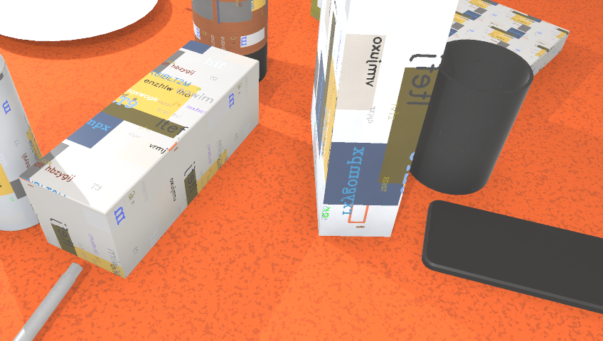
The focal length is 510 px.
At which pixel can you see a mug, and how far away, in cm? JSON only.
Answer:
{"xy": [469, 116], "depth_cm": 39.2}

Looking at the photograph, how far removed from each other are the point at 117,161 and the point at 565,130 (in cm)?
43.6

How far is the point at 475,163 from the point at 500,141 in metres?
0.026

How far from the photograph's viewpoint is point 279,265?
0.385 meters

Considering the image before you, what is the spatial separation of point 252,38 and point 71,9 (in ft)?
0.905

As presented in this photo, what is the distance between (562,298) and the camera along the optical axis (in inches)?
14.62

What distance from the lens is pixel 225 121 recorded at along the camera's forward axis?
433 mm

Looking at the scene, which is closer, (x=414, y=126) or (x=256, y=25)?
(x=414, y=126)

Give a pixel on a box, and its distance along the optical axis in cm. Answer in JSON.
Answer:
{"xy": [144, 157], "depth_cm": 35.7}

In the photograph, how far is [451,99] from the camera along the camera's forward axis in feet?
1.286

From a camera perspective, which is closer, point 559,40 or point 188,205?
point 188,205

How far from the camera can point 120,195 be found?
0.330 m

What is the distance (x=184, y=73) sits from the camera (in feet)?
1.420

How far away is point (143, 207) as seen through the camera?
0.358 meters

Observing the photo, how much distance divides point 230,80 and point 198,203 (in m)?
0.106

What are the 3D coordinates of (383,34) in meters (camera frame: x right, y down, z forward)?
(0.046, -0.076, 0.285)

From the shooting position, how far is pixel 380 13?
0.906 feet

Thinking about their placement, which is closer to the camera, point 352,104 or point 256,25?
point 352,104

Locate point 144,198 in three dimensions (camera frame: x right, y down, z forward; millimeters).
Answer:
(-109, 19, 355)
